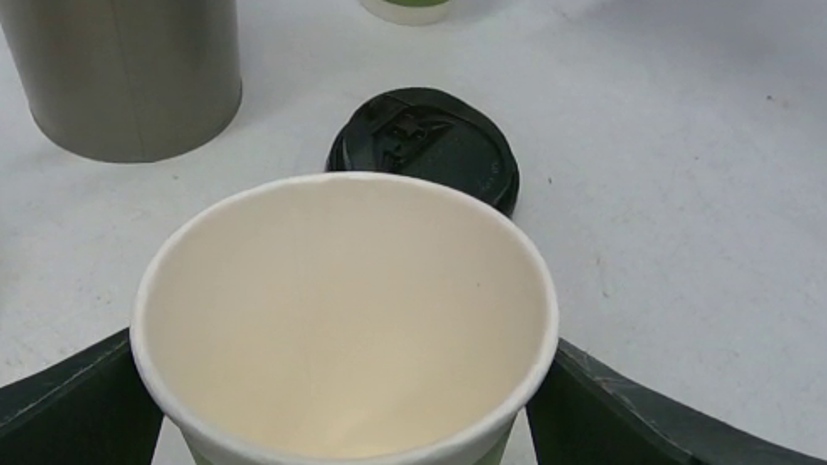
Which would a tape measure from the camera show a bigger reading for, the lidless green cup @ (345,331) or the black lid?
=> the black lid
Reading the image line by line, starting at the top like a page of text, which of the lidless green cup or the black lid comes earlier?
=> the black lid
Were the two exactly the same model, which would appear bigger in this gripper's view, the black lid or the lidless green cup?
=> the lidless green cup
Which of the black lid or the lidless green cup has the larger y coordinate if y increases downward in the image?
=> the lidless green cup
